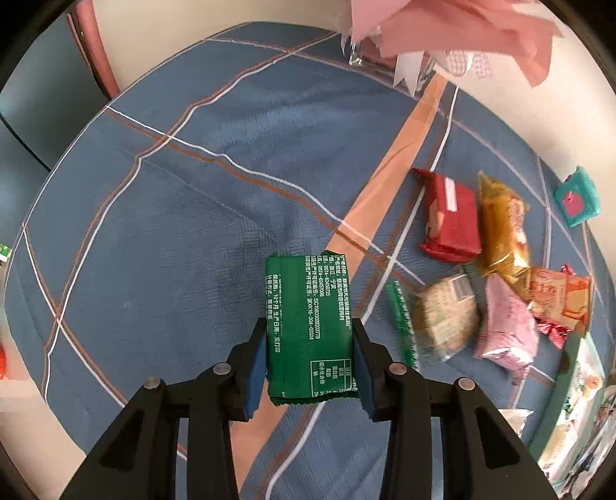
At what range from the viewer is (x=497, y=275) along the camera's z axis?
132 millimetres

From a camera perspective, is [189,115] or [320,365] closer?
[320,365]

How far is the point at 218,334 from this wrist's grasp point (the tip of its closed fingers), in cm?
5.5

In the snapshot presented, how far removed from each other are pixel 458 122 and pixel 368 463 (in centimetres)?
36.1

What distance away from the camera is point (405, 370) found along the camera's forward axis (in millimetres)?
74

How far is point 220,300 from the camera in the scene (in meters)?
0.139

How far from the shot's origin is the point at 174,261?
0.143m

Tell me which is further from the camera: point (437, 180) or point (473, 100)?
point (473, 100)

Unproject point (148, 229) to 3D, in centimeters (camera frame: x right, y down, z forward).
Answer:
(-11.8, -2.5, 14.7)

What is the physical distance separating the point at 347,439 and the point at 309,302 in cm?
10.1

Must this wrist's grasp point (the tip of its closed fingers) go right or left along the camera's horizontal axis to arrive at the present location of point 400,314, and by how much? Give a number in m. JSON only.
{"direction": "right", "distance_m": 0.058}

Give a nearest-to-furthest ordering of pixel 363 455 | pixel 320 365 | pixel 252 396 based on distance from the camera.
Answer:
pixel 252 396 → pixel 320 365 → pixel 363 455

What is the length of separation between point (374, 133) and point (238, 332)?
0.199m

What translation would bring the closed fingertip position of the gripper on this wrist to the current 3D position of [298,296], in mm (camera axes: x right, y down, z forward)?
(-3, -20, -24)

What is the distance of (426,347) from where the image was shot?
0.434 ft

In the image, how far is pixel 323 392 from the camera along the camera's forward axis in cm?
9.4

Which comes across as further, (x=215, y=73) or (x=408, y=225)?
(x=215, y=73)

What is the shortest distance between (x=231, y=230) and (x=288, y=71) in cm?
21.8

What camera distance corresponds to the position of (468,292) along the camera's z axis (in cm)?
13.7

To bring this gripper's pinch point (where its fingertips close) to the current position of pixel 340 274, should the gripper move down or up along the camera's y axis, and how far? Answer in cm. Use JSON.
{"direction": "up", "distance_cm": 3.0}

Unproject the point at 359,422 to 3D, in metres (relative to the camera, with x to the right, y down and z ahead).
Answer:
(0.034, 0.102, 0.126)

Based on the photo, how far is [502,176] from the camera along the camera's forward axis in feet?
0.639

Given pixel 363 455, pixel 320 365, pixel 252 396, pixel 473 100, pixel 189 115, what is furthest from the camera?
pixel 473 100

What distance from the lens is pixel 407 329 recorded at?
13.6 centimetres

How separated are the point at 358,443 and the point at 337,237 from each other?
0.464 ft

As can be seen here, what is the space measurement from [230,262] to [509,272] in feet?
0.682

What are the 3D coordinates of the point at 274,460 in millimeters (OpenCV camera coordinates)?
(-21, 128, 114)
